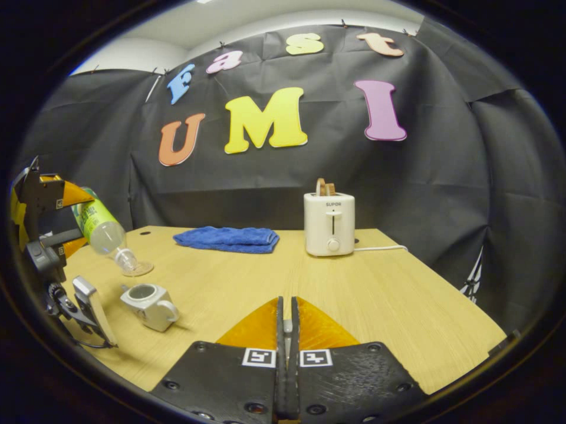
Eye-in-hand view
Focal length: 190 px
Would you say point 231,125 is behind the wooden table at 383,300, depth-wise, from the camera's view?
yep
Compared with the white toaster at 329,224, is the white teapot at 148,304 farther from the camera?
nope
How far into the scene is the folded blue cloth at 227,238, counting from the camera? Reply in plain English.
I'd say 56.0 centimeters.
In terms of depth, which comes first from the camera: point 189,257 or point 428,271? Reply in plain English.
That would be point 428,271.
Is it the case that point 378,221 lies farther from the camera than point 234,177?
nope
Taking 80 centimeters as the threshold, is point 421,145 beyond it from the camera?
nope
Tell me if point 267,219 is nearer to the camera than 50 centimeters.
nope
